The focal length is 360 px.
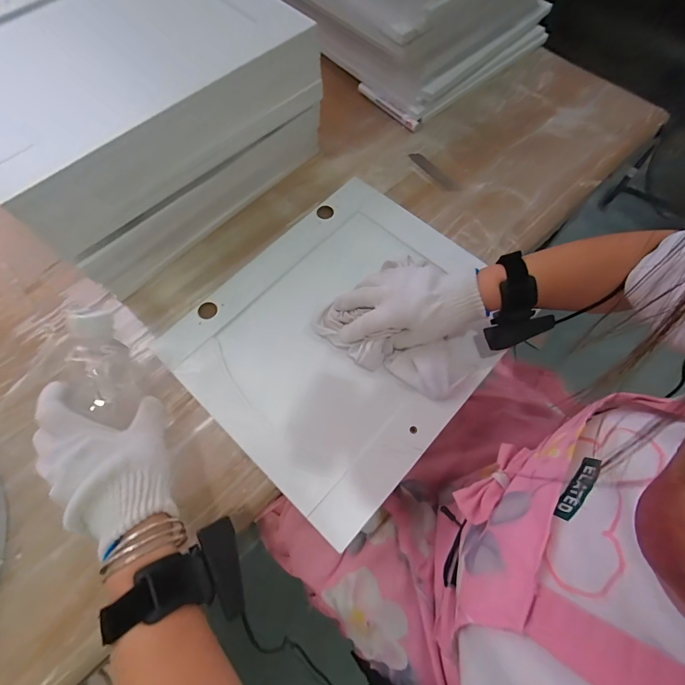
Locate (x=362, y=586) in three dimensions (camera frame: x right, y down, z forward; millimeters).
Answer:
(22, 280, 416)

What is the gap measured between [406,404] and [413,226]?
259 millimetres

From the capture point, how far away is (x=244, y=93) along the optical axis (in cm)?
42.0

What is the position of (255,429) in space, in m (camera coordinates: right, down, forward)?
(-0.101, 0.100, 0.417)

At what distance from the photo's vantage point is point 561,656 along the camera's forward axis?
7.39 inches

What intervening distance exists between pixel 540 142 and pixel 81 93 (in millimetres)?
690

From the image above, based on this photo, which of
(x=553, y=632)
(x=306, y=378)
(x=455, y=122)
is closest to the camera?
(x=553, y=632)

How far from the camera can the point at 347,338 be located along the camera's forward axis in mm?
438

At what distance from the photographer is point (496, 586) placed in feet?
0.793

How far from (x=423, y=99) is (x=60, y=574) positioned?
0.801 metres

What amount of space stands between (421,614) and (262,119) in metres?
0.616

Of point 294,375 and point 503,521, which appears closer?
point 503,521

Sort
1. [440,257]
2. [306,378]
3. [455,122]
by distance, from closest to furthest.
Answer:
[306,378] → [440,257] → [455,122]

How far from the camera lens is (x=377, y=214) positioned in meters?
0.534

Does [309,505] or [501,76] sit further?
[501,76]

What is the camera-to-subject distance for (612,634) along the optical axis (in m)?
0.180

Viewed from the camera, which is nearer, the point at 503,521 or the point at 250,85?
the point at 503,521

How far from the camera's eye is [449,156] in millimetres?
590

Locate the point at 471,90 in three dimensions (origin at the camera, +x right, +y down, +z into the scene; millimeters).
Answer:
(227, -445, 639)

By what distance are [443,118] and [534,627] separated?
2.224 ft

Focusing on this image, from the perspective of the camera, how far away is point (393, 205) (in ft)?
1.765

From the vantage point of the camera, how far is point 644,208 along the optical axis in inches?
54.27

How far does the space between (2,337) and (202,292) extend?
26.4 cm
